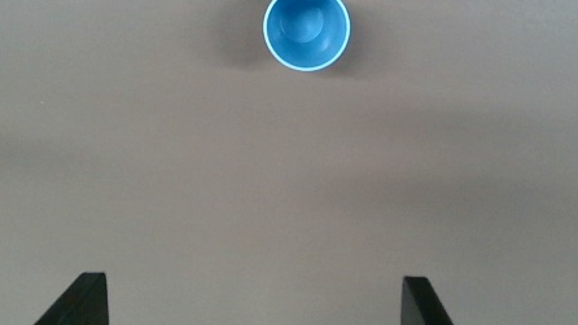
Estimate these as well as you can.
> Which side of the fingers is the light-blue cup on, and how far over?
Should be 1.2 inches to the right.
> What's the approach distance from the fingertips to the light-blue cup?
16.0 inches ahead.
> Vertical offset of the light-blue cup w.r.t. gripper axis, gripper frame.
Target offset 4.3 inches up.
